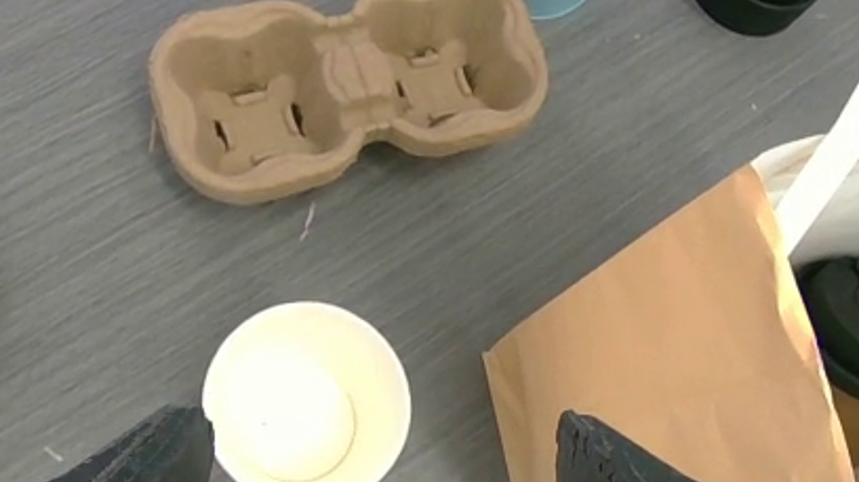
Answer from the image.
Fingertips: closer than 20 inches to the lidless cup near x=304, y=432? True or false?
true
